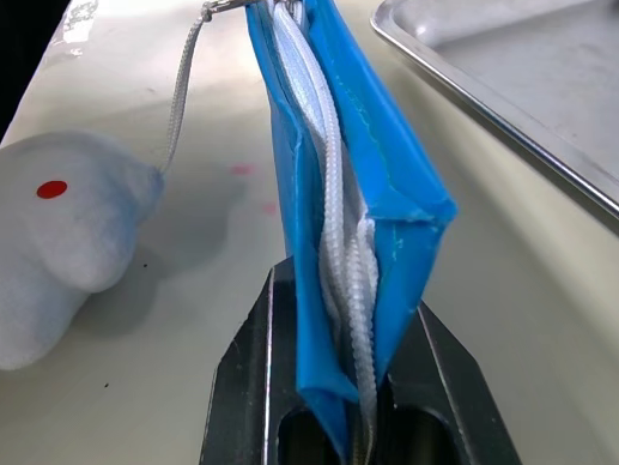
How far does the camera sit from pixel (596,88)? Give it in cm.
About 22.6 centimetres

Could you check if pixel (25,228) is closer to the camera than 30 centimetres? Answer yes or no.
Yes

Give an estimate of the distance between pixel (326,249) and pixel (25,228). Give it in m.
About 0.099 metres

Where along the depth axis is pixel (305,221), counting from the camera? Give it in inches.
About 3.3 inches

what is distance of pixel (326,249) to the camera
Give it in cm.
About 7.5 centimetres

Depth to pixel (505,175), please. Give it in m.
About 0.183 metres

